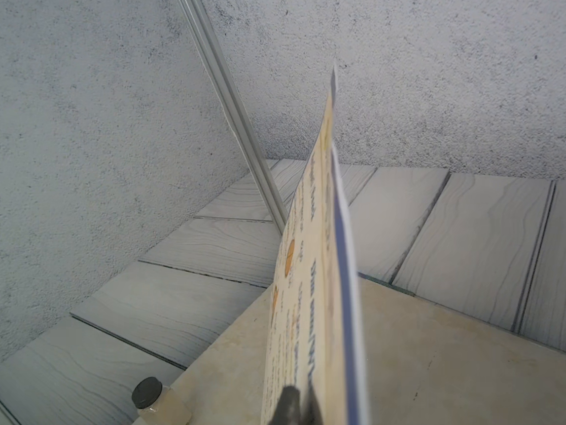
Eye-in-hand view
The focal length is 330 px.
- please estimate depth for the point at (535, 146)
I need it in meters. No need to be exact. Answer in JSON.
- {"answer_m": 0.35}
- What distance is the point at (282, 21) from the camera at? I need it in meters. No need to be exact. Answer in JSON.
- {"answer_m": 0.52}
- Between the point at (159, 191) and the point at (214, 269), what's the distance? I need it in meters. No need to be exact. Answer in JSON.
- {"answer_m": 0.20}
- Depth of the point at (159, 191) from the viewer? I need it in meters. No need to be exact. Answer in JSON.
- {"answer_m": 0.66}
